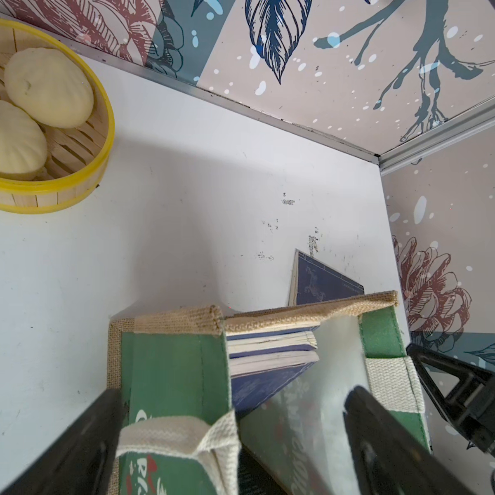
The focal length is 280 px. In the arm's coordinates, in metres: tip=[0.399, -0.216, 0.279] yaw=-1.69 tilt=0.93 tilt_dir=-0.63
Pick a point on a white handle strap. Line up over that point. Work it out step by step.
White handle strap: at (182, 437)
Spot straight below the gripper: (100, 356)
Error right in the image ≈ 0.006 m
Error up in the image ≈ -0.024 m
Image right, in the arm's axes = (cos(yaw), sin(yaw)) = (cos(-1.69), sin(-1.69)) = (-0.119, -0.993)
Image up, in the arm's axes = (-sin(yaw), cos(yaw)) = (0.993, -0.119)
Move = error right * image right + error up * image up = 0.006 * (-0.119, -0.993) + (-0.024) * (0.993, -0.119) = (-0.025, -0.003) m
Goal = tip + move = (0.399, -0.216) + (-0.025, -0.003) = (0.374, -0.219) m
Distance to move = sqrt((-0.025)^2 + (-0.003)^2) = 0.025 m
Already lined up (within 0.02 m)? 0.025 >= 0.02, so no
